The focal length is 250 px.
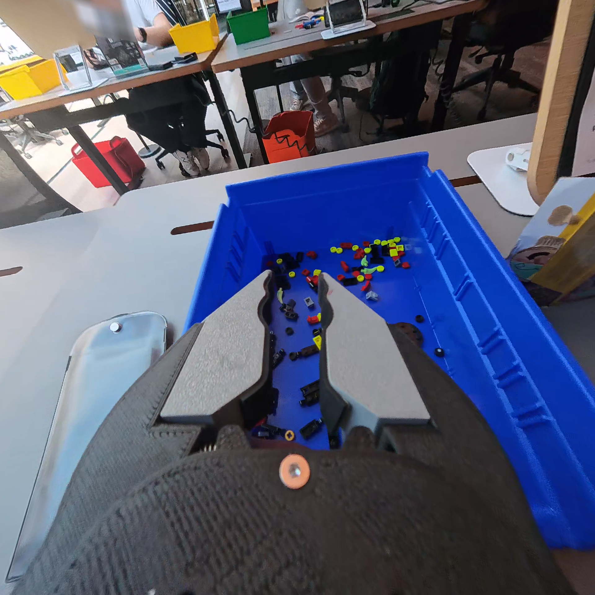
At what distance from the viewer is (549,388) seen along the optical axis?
13.0 cm

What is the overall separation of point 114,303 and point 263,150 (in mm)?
1751

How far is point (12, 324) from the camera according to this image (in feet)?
1.209

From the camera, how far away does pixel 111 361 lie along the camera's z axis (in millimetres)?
271

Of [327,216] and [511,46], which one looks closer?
[327,216]

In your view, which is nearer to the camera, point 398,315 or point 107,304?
point 398,315

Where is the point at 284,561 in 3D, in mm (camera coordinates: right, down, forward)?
(-2, 42, 39)

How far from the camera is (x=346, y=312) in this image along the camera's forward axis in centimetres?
9.9

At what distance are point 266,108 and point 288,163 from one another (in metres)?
2.824

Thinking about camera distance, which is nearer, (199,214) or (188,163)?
(199,214)

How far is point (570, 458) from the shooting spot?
0.120 meters

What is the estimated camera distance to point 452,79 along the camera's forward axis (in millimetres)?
1499

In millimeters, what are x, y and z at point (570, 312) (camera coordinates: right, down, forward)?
(258, 14, 236)

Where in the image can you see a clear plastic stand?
(96, 386)

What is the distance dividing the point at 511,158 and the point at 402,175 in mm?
231

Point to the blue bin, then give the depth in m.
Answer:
(476, 309), 0.182 m

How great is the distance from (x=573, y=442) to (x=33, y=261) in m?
0.732

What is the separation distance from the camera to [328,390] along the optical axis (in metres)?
0.071

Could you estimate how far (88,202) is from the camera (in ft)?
7.199
